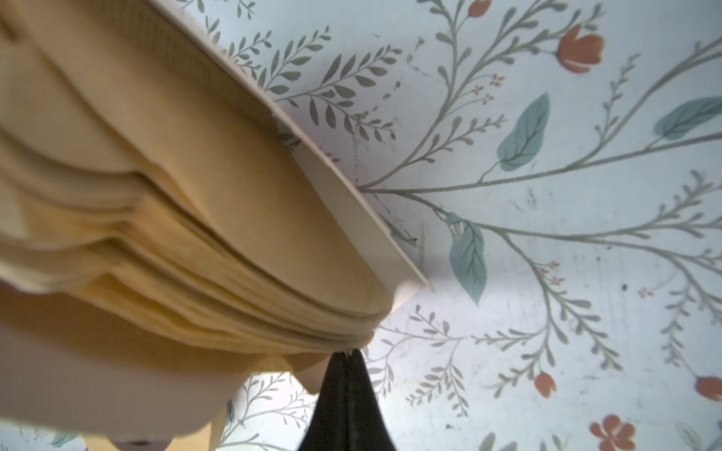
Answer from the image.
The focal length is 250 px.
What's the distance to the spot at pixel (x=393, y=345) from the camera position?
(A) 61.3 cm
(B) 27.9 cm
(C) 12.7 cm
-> C
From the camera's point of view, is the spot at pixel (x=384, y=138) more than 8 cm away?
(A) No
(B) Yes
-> B
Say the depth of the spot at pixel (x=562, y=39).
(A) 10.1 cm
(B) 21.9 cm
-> A
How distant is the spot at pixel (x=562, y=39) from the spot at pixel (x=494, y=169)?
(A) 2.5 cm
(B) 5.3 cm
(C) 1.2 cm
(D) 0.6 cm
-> B
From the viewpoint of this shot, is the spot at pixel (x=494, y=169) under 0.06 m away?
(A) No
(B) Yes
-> A
